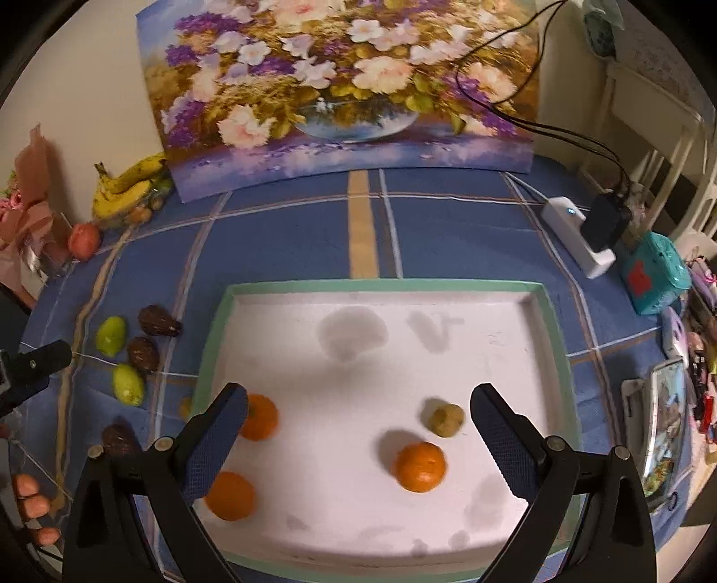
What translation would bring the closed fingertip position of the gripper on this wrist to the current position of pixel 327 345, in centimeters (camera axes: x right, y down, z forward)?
(-2.6, -0.5, 9.7)

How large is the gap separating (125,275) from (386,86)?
0.458 meters

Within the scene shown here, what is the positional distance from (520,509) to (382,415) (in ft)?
0.458

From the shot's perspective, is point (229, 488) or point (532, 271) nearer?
point (229, 488)

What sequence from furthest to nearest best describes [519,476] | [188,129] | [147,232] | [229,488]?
[147,232], [188,129], [229,488], [519,476]

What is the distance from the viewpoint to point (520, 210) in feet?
0.993

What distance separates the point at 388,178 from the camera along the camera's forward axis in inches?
13.63

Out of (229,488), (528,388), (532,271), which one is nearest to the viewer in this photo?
(229,488)

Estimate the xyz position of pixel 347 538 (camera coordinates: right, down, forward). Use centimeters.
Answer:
(-0.7, 16.4, 14.4)

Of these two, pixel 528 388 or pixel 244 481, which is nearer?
pixel 244 481

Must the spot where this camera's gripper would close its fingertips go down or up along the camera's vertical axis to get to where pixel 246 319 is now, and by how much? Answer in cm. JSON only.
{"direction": "up", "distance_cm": 2.5}

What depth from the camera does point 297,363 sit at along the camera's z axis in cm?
22.0

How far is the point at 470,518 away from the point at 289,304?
237 millimetres

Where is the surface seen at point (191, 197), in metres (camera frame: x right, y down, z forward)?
(-0.280, -0.185, 0.375)

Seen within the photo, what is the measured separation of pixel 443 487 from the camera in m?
0.159

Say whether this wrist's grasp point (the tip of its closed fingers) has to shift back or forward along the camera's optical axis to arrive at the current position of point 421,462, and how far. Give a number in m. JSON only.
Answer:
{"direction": "forward", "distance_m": 0.019}

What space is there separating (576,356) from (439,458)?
169 mm

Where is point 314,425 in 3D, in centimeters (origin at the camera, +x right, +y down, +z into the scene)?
(-3.2, 8.8, 19.2)

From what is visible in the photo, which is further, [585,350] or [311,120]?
[311,120]

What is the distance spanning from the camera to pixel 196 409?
17.7cm

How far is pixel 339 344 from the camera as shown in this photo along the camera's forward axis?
22.6 cm

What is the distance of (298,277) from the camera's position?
0.861 feet

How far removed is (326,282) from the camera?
228mm

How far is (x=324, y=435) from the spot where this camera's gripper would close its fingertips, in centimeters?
8.6

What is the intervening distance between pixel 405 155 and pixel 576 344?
32.5 cm

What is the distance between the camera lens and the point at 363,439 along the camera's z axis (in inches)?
7.25

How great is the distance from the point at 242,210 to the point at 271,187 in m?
0.059
